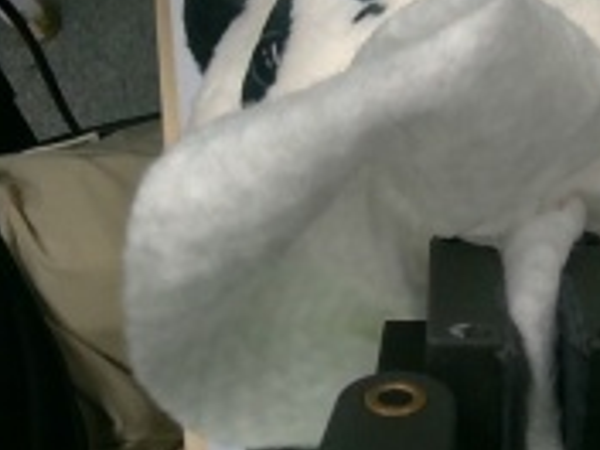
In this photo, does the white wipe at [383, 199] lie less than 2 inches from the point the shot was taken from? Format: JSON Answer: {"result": false}
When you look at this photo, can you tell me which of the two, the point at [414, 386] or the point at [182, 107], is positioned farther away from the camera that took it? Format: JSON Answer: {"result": "point at [182, 107]"}
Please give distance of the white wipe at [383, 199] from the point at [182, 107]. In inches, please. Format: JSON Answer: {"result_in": 8.8}
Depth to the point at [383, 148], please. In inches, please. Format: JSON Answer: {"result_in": 3.3}
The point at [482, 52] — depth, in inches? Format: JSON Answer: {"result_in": 3.1}
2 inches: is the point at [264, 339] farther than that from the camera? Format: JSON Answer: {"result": true}
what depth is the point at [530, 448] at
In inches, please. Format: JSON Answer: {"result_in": 3.1}
